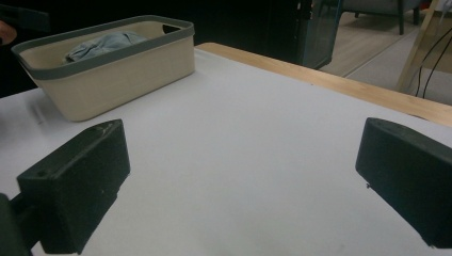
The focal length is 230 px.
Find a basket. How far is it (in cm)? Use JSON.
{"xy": [106, 80], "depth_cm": 34.2}
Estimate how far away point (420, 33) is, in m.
1.163
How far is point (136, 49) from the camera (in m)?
0.354
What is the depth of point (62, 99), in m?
0.321
